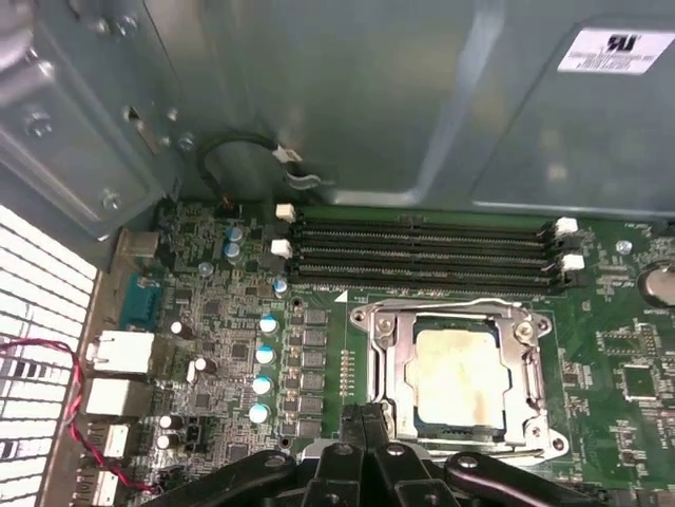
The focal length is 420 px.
- Which of these is closer to the viewer: the spot at pixel (x=422, y=134) or the spot at pixel (x=39, y=389)? Answer in a sentence.
- The closer one is the spot at pixel (x=39, y=389).
- Tell me which of the spot at pixel (x=476, y=223) and the spot at pixel (x=259, y=357) is more distant from the lens. Tell me briefly.
- The spot at pixel (x=476, y=223), I'd say.
- What's the camera depth reading for the cpu at (x=456, y=377)? Tell me briefly.
- Estimated at 7.7 in.
- How far is the spot at pixel (x=89, y=464) from where the picture was taken? Tell me briefly.
- Estimated at 6.8 in.
